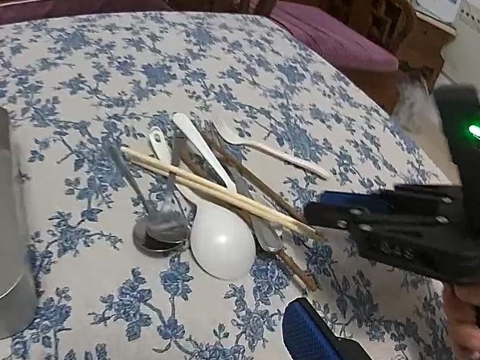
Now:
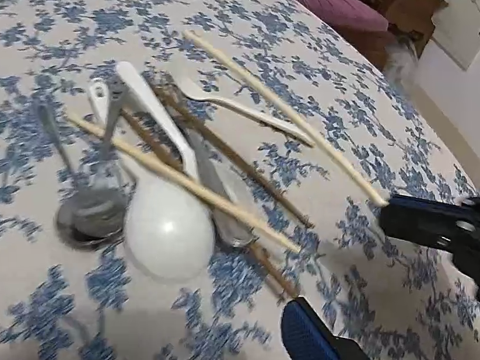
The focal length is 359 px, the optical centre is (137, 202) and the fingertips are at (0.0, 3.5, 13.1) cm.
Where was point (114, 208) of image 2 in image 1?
[179, 226]
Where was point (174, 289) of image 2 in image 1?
[225, 285]
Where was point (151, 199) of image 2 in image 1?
[207, 219]
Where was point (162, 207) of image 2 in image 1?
[216, 225]
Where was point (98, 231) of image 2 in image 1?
[169, 241]
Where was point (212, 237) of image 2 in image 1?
[253, 247]
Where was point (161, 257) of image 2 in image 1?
[217, 262]
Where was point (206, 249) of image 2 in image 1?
[250, 256]
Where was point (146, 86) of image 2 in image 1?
[196, 133]
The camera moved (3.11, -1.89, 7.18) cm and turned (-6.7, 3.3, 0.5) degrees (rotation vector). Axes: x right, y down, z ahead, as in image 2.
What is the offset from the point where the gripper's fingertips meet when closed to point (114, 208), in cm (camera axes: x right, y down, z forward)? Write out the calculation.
Match in image 1: (179, 226)
Lens distortion: small
With the camera's turn undone = (179, 226) rotated by (6.7, -3.3, -0.5) degrees = (158, 184)
Disparity in x = 158 - 114 = 44 px
Pixels from centre = 158 - 137 = 21 px
Depth = (focal length × move right - pixels from centre × move ahead) / disparity = (359 × 3.11 - 21 × 7.18) / 44 = (1116.49 - 150.78) / 44 = 965.71 / 44 = 21.9 cm
Right of the camera = (x - centre x) × depth / focal length = (114 - 137) × 21.9 / 359 = -1.4 cm
Down from the camera = (y - centre y) × depth / focal length = (208 - 202) × 21.9 / 359 = 0.4 cm
From the fingertips = (right, down, depth) - fingertips = (-1.4, 0.4, 21.9) - (0.0, 3.5, 13.1) = (-1.4, -3.1, 8.8) cm
Would closing now pinch that exact spot? no
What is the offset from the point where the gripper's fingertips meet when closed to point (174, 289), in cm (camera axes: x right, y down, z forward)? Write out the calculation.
Match in image 1: (225, 285)
Lens distortion: small
With the camera's turn undone = (225, 285) rotated by (6.7, -3.3, -0.5) degrees = (202, 240)
Disparity in y = 240 - 289 = -49 px
Pixels from centre = 240 - 202 = 38 px
Depth = (focal length × move down - pixels from centre × move ahead) / disparity = (359 × (-1.89) - 38 × 7.18) / (-49) = (-678.51 - 272.84) / (-49) = -951.35 / (-49) = 19.4 cm
Right of the camera = (x - centre x) × depth / focal length = (174 - 137) × 19.4 / 359 = 2.0 cm
Down from the camera = (y - centre y) × depth / focal length = (289 - 202) × 19.4 / 359 = 4.7 cm
From the fingertips = (right, down, depth) - fingertips = (2.0, 4.7, 19.4) - (0.0, 3.5, 13.1) = (2.0, 1.2, 6.3) cm
Would closing now pinch that exact spot? no
